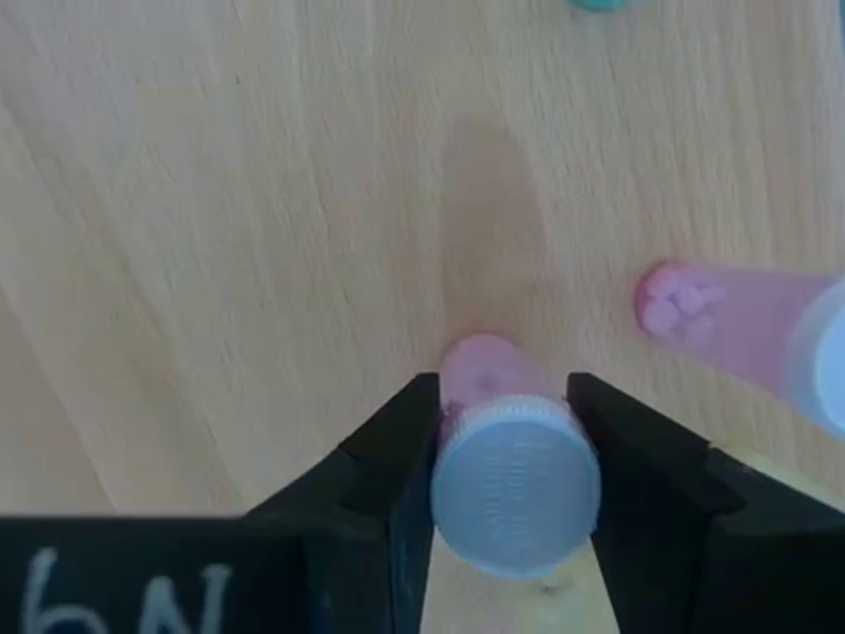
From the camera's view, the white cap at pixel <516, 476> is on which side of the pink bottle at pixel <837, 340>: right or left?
Left.
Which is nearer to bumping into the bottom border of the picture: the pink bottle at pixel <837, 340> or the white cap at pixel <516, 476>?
The white cap.
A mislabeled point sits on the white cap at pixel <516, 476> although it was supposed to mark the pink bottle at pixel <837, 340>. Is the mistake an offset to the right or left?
Left.
